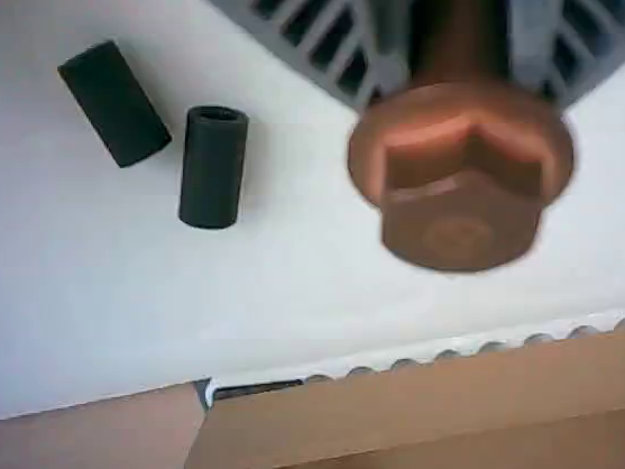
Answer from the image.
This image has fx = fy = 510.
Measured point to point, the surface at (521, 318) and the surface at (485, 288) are 0.028 m apart.
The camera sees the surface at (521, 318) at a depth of 0.317 m.
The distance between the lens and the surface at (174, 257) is 0.311 m.
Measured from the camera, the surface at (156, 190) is 0.311 m away.
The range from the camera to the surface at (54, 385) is 0.285 m.
